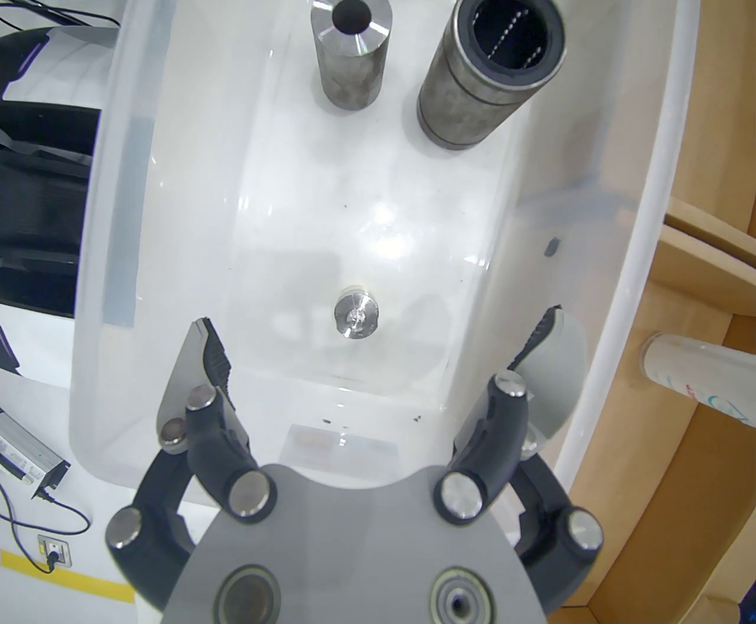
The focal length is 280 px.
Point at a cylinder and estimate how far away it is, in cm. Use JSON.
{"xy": [352, 49], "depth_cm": 12.5}
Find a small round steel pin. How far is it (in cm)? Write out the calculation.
Position in the image: (355, 317)
Edges: (333, 312), (378, 312)
Apparent span = 378 - 333 = 45 px
Actual span ≈ 2.4 cm
Distance = focal length * actual span / apparent span = 280 * 2.4 / 45 = 14.9 cm
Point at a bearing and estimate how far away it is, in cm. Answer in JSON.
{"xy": [489, 71], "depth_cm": 10.9}
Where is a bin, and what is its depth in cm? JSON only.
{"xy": [95, 237], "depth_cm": 8.7}
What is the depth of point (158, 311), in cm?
13.1
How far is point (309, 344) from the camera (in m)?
0.198
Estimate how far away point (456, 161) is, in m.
0.183
